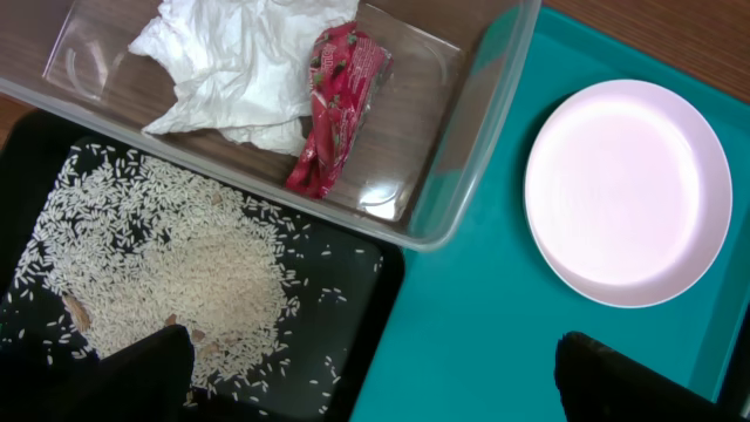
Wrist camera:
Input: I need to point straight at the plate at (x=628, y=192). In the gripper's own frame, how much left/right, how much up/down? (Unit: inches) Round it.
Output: right: 9, down: 2
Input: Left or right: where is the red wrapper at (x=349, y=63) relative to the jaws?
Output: left
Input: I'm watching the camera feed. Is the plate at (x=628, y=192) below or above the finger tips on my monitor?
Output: Above
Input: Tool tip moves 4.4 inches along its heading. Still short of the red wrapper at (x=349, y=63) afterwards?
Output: Yes
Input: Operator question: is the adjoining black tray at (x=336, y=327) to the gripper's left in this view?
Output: Yes
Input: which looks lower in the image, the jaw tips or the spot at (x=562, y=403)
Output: The spot at (x=562, y=403)
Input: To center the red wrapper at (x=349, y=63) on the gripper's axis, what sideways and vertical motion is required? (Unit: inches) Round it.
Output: left: 1, up: 2
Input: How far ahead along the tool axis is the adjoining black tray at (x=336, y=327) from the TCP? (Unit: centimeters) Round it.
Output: 16
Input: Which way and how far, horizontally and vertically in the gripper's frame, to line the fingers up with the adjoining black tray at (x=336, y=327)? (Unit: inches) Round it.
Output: left: 1, down: 6
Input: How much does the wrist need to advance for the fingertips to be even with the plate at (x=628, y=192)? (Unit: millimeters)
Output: 231
